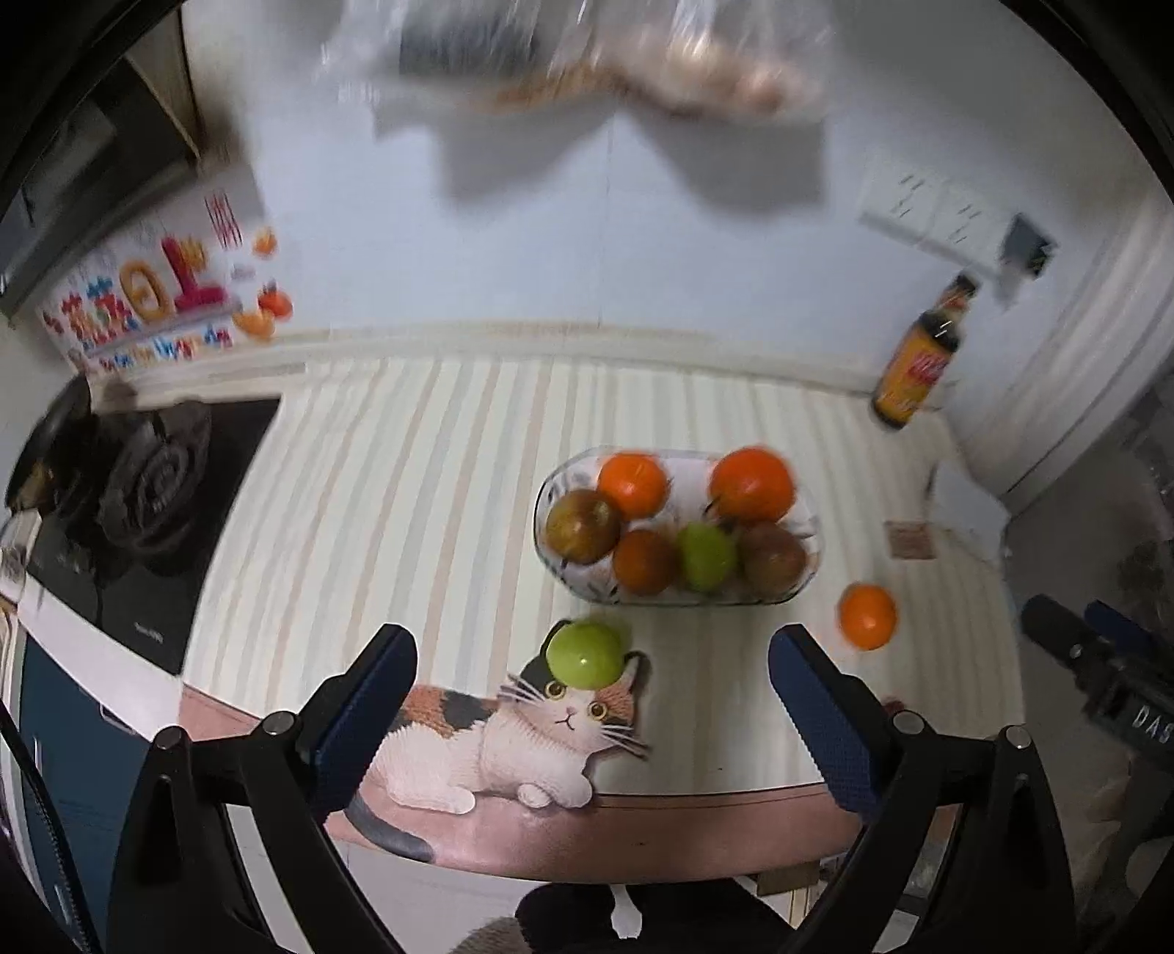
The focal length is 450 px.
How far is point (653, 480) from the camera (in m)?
0.398
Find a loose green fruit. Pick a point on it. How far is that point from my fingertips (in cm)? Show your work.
Where the fingertips would meet: pixel (589, 615), depth ≈ 13.1 cm
Loose green fruit: pixel (585, 655), depth ≈ 32.0 cm
Ahead = object depth - fingertip depth = 32.0 - 13.1 = 18.9 cm
Right of the fingertips ≈ -0.3 cm
Down from the fingertips ≈ 8.2 cm
Straight-line distance = √(ahead² + right² + down²) = √(18.9² + (-0.3)² + 8.2²) = 20.6 cm
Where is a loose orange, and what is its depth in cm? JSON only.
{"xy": [868, 615], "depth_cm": 34.4}
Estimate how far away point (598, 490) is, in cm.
37.9
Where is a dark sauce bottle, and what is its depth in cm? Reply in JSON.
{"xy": [918, 364], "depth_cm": 42.5}
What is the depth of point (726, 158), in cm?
31.9
